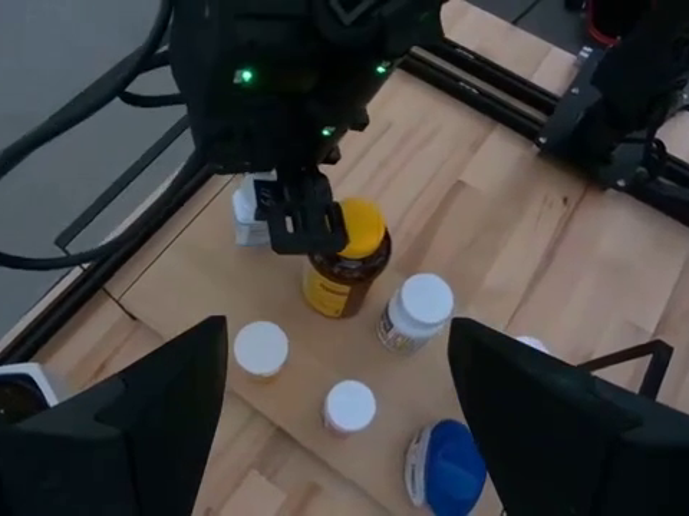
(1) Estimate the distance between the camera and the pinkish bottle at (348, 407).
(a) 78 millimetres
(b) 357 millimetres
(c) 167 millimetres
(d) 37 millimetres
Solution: (b)
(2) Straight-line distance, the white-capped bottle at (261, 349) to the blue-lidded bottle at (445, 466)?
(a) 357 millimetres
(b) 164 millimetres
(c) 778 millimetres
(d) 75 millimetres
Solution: (b)
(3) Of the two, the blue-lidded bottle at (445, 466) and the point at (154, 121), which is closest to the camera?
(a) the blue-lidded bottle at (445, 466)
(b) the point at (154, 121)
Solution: (a)
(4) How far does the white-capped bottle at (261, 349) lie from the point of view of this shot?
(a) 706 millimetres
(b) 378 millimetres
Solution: (b)
